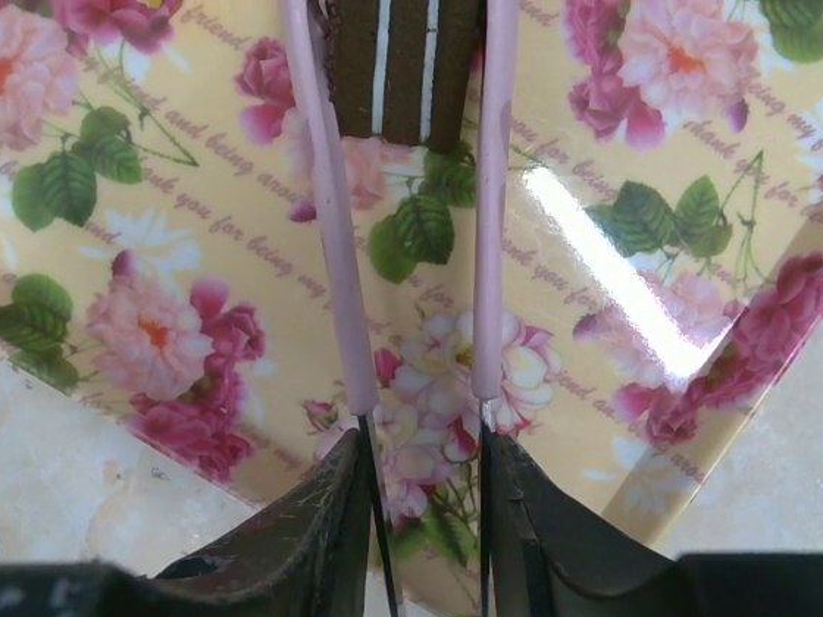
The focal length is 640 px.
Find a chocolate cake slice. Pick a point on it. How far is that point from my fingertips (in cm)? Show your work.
Where the fingertips would meet: pixel (437, 444), depth ≈ 14.9 cm
Chocolate cake slice: pixel (404, 43), depth ≈ 13.9 cm
Forward = object depth - fingertip depth = 13.9 - 14.9 = -1.0 cm
Right of the fingertips ≈ -0.7 cm
Down from the fingertips ≈ -8.9 cm
Distance = sqrt(forward^2 + right^2 + down^2) = sqrt((-1.0)^2 + (-0.7)^2 + (-8.9)^2) = 9.0 cm
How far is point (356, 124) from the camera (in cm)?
14.6
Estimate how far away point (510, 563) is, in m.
0.087
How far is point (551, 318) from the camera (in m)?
0.157
